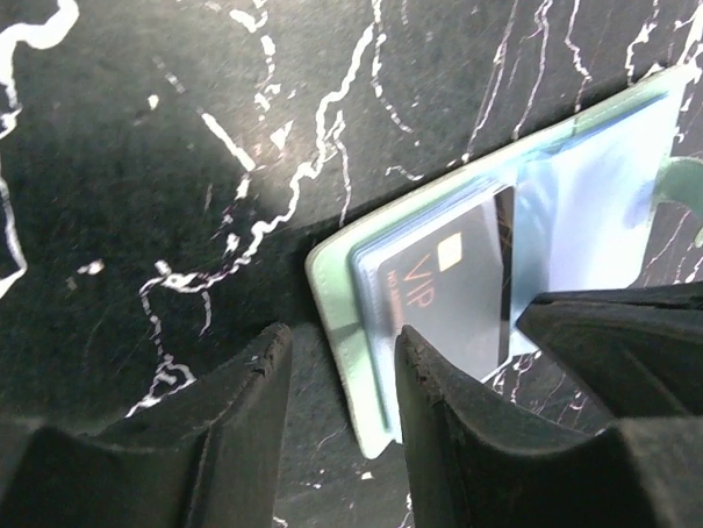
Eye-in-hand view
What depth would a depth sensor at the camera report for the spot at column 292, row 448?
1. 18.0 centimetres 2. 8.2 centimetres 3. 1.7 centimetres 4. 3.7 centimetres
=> 1
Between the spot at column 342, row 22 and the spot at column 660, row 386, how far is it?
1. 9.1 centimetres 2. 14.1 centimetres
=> 2
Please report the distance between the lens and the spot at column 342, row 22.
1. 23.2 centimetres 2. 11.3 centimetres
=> 2
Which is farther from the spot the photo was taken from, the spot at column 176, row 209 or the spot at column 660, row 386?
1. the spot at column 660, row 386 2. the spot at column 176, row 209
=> 1
